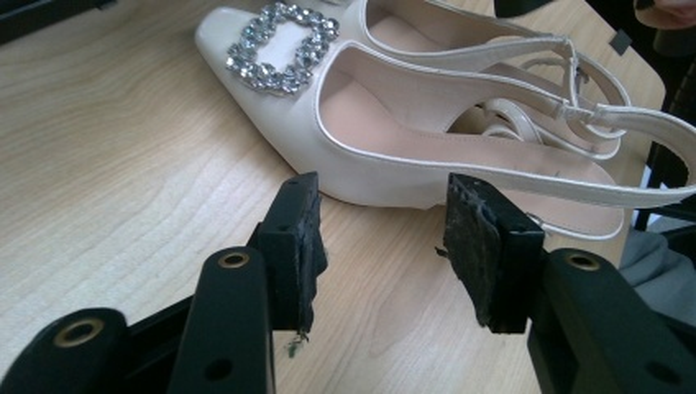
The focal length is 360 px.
Can you tell how far the point at (260,30) is from the camera? Answer in a sentence.
=> In camera coordinates, the point at (260,30) has a depth of 7 in.
How distant is the point at (115,130) from the point at (260,30)? Answer in a sentence.
=> The distance separating the point at (260,30) and the point at (115,130) is roughly 3 in.
How distant is the point at (412,89) from the point at (558,314)? Answer in a sentence.
=> The point at (412,89) lies at a distance from the point at (558,314) of about 6 in.
Which one is less deep in the scene, the point at (71,120) or the point at (274,235)? Answer in a sentence.
=> Between the point at (71,120) and the point at (274,235), the lens is nearest to the point at (274,235).
What is the depth value of the point at (412,89)? Answer in a sentence.
=> From where the picture was taken, the point at (412,89) is about 8 in away.
closer one? the point at (558,314) / the point at (457,68)
Answer in a sentence.
=> Of the point at (558,314) and the point at (457,68), the shallower in depth is the point at (558,314).
What's the depth to the point at (115,130)? Answer in a sentence.
=> The distance from the camera to the point at (115,130) comes out to 7 in.
